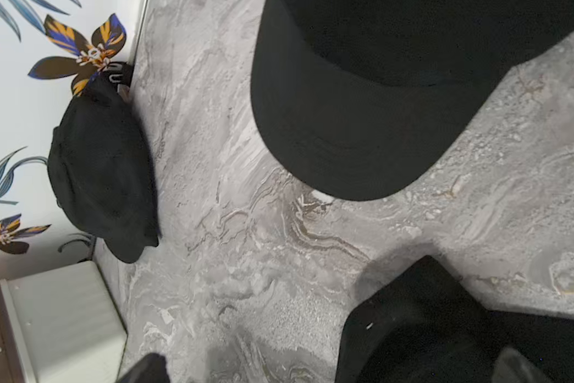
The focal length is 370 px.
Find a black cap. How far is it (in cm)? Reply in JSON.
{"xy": [102, 181], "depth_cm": 42.8}
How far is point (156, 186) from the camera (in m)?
0.47
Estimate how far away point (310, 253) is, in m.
0.30
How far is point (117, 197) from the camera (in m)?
0.43
